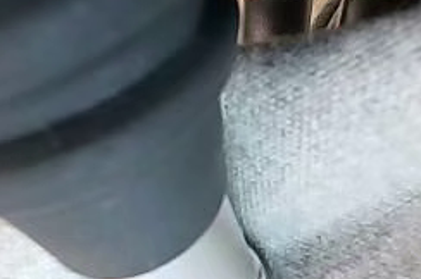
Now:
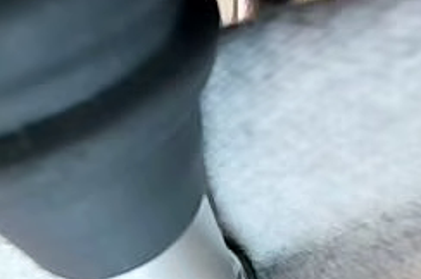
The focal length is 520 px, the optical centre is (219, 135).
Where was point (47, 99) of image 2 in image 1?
moved
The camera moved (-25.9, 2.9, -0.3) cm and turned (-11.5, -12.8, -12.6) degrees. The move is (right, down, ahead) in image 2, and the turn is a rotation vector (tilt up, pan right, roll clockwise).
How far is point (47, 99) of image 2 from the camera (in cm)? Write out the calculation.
Match in image 1: it moved, so can't triangulate
Depth ≈ 6.0 cm
